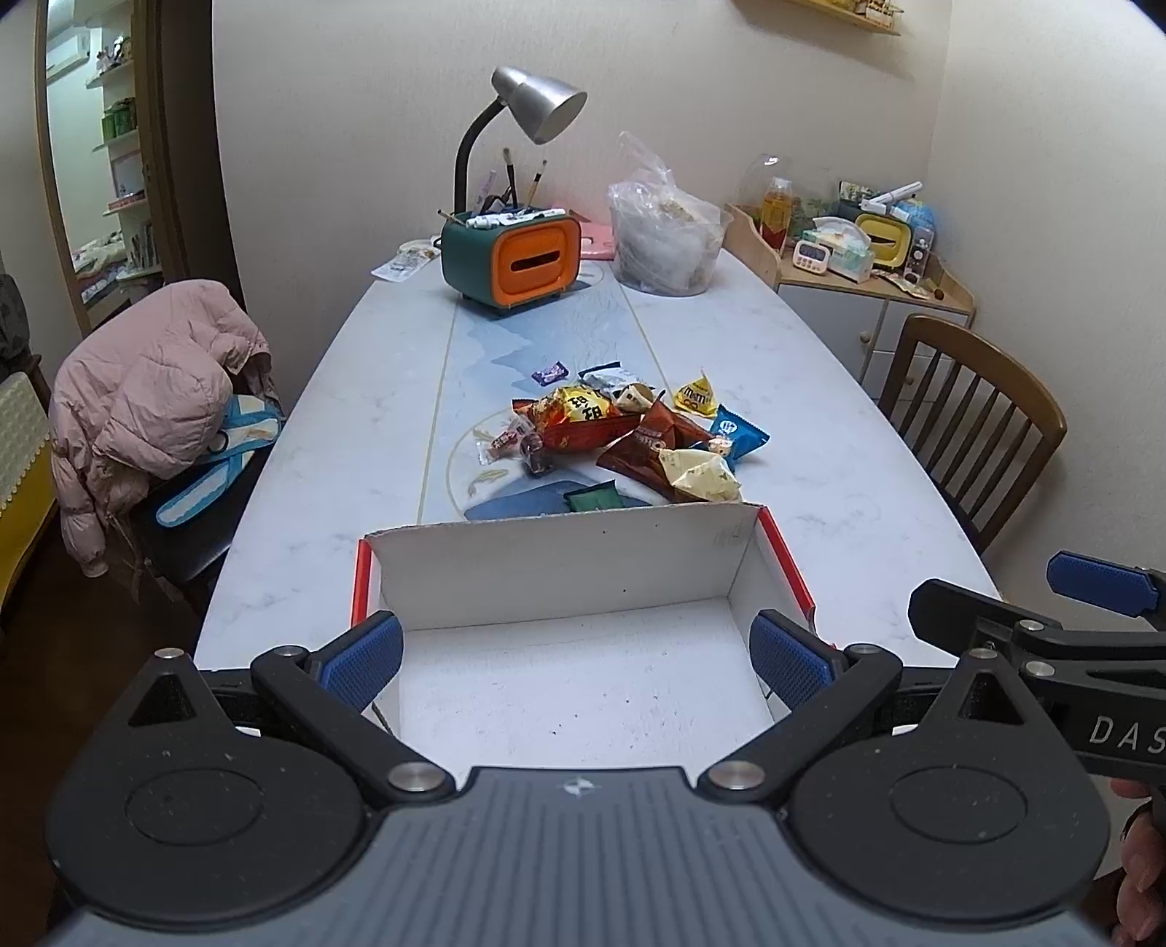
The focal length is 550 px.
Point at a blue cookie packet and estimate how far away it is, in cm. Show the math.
Pixel: (730, 425)
Endpoints: (717, 412), (749, 452)
Size in the image = sqrt((749 - 717)^2 + (452 - 412)^2) = 51 px
Actual size: about 5.6 cm
Distance from the camera = focal length * actual size / size in the image = 550 * 5.6 / 51 = 60.4 cm
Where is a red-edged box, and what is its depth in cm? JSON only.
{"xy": [573, 639], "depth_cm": 41.2}
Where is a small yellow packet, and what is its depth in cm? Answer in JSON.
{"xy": [698, 399], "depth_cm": 64.8}
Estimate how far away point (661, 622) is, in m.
0.427
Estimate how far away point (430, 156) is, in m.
1.067
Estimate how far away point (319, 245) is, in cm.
116.7
